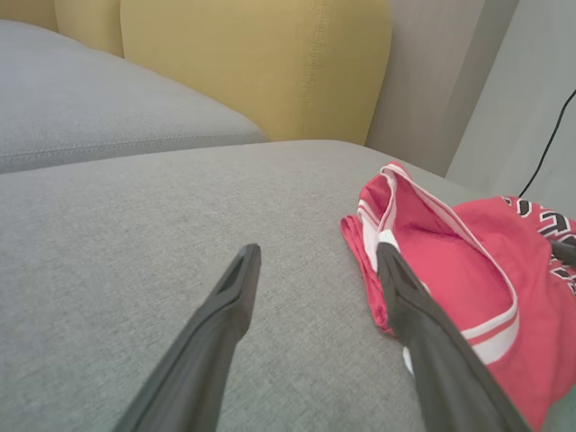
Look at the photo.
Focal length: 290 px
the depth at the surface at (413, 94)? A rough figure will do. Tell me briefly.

78 cm.

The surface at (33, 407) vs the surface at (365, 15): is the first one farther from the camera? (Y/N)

N

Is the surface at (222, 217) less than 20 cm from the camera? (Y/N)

N

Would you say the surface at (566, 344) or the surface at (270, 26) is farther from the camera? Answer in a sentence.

It would be the surface at (270, 26).

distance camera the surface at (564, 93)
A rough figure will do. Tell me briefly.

Roughly 70 cm.

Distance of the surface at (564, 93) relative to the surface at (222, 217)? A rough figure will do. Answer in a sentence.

I get 97 cm.

